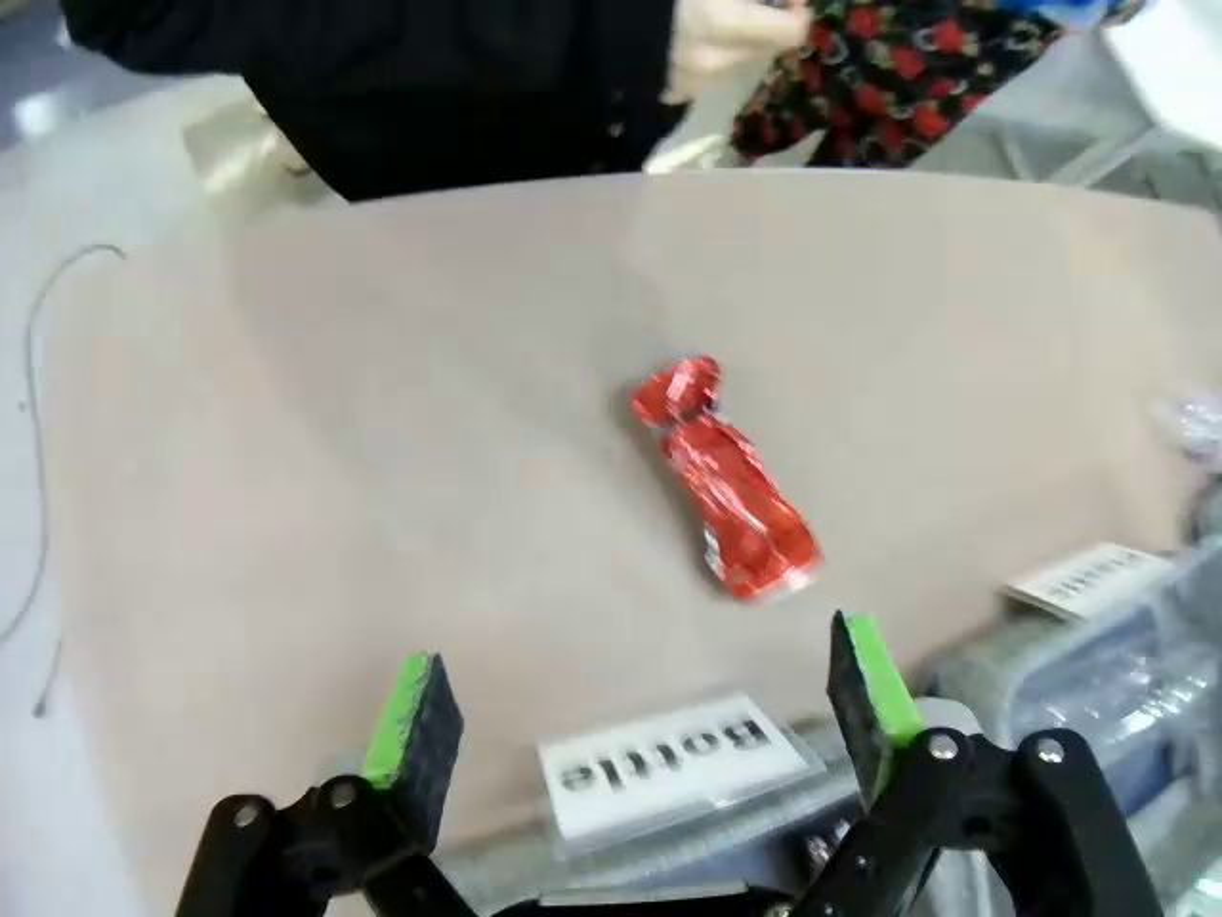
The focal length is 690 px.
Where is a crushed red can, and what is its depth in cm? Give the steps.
Location: (766, 553)
Endpoints: (662, 372), (785, 593)
Apparent size = √((785 - 662)² + (593 - 372)²) = 253 px
Actual size ≈ 12.3 cm
Distance = focal length × actual size / apparent size = 690 × 12.3 / 253 = 33.5 cm
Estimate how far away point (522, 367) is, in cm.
36.7
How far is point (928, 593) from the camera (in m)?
0.392
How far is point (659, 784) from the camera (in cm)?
28.6
